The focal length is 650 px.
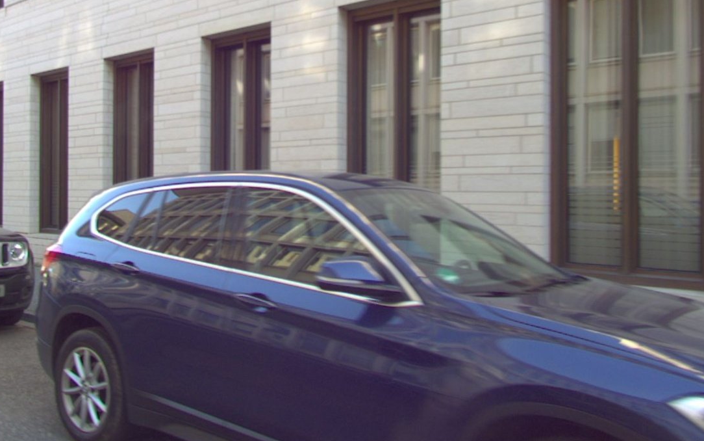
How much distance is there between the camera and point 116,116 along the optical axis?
34.5ft

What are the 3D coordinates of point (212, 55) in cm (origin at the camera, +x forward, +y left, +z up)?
(921, 203, 235)

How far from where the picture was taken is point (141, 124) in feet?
33.7

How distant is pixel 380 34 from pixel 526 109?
2358 millimetres

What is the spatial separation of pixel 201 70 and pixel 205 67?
89mm

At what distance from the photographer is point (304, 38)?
8.04 m

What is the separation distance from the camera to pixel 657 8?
21.6 ft

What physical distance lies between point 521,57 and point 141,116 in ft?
20.4

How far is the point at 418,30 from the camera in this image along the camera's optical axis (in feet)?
25.8

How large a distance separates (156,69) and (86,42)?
2034 millimetres

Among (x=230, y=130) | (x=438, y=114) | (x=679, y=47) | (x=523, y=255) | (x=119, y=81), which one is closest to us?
(x=523, y=255)

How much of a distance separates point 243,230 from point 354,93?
5163mm

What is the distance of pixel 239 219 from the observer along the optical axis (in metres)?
3.20

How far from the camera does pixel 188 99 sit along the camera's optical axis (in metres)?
9.20

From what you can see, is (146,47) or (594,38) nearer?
(594,38)

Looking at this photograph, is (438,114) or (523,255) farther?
(438,114)

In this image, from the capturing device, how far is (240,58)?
9357mm

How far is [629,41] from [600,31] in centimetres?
31

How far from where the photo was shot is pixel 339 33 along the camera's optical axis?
25.6 ft

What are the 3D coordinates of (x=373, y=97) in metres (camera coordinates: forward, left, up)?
(8.24, -0.25, 1.51)

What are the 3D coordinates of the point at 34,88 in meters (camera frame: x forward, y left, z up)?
(11.71, 6.12, 2.46)

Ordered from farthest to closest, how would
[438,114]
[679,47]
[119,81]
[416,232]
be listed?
[119,81], [438,114], [679,47], [416,232]

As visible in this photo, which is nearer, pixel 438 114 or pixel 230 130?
pixel 438 114
